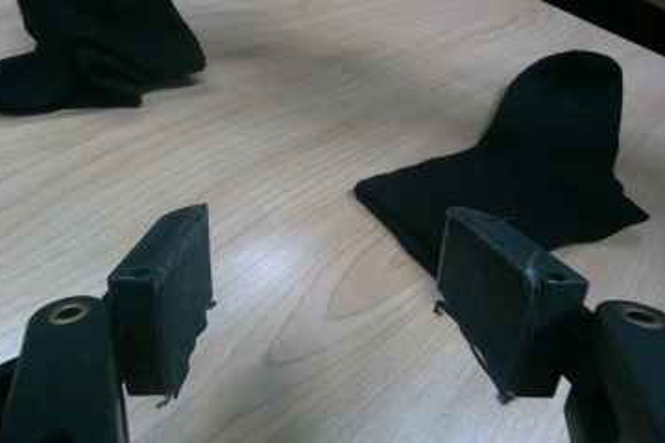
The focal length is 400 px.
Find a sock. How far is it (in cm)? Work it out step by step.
Location: (117, 45)
Edges: (15, 56), (202, 56)
Span in the image = 202 - 15 = 187 px
Real span ≈ 9.0 cm
Depth = focal length * real span / span in the image = 400 * 9.0 / 187 = 19.3 cm
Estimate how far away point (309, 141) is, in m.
0.209
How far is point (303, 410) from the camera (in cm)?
11.9
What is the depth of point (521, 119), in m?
0.250
